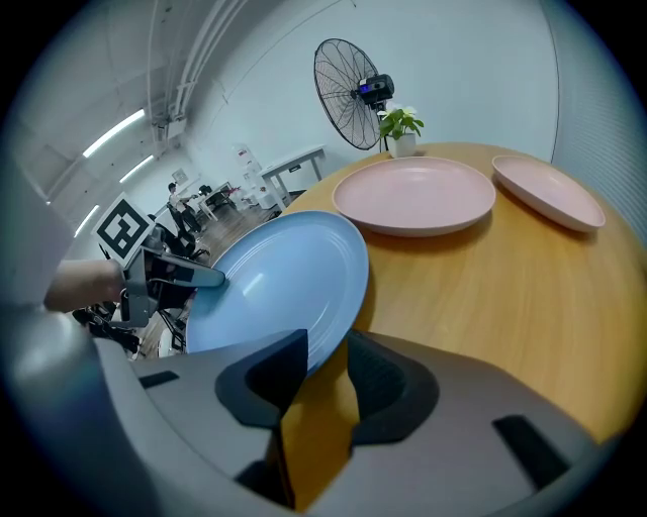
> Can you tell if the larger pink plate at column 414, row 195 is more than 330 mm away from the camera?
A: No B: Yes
A
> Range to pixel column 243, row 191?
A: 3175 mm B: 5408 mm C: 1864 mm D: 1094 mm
A
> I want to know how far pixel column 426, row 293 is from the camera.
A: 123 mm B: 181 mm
A
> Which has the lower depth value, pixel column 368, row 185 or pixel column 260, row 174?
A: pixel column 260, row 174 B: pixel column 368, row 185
B
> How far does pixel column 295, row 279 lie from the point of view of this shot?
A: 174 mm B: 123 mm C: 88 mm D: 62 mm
A
